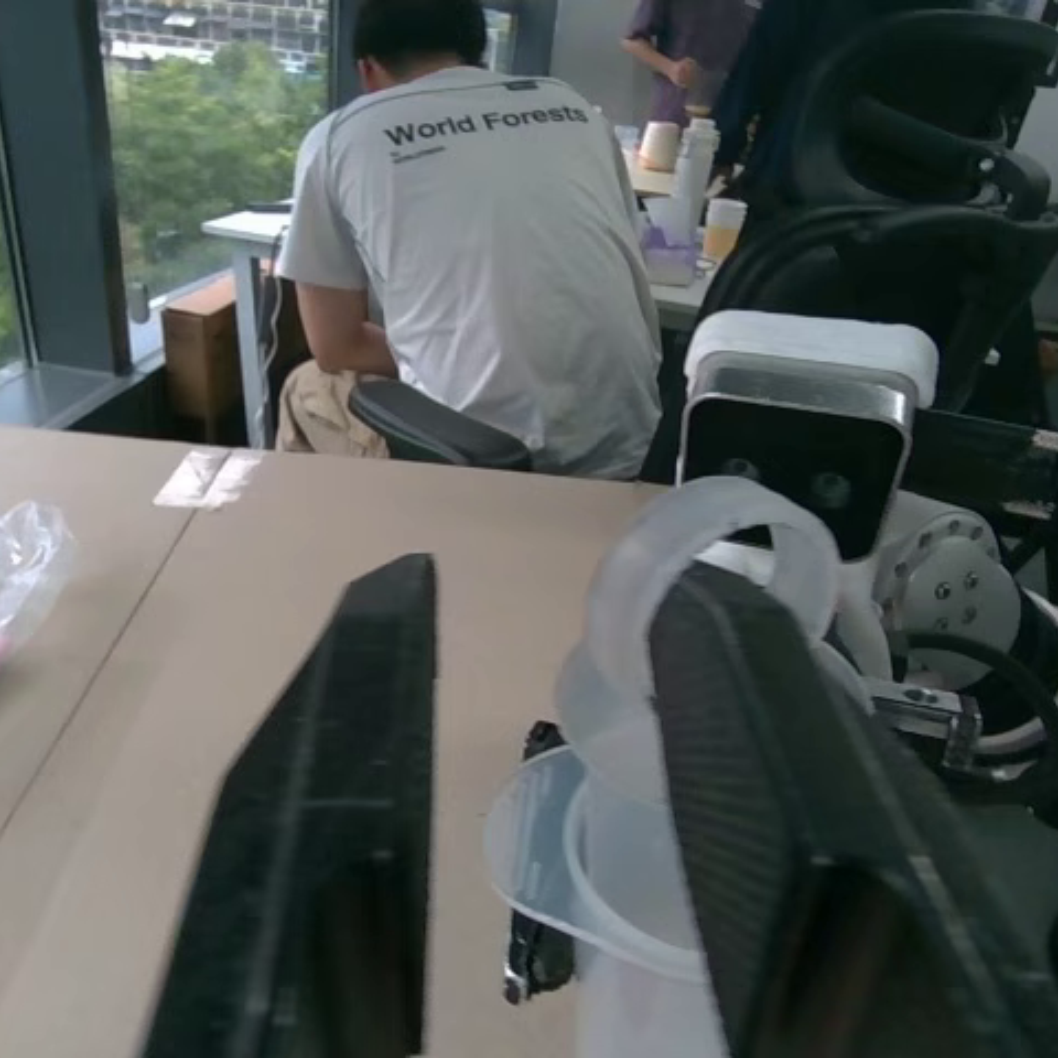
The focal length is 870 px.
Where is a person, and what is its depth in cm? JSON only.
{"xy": [479, 245], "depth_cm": 97.9}
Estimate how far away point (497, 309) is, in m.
0.986
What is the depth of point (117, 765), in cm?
38.6
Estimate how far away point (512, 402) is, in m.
1.013
